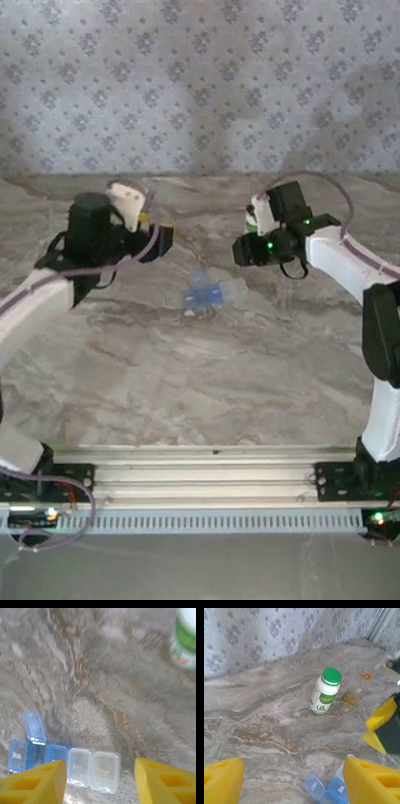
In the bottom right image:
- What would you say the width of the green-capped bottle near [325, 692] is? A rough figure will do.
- 2 inches.
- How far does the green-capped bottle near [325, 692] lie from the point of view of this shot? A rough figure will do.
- 13 inches.
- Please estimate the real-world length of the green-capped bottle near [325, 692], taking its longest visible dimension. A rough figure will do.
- 4 inches.
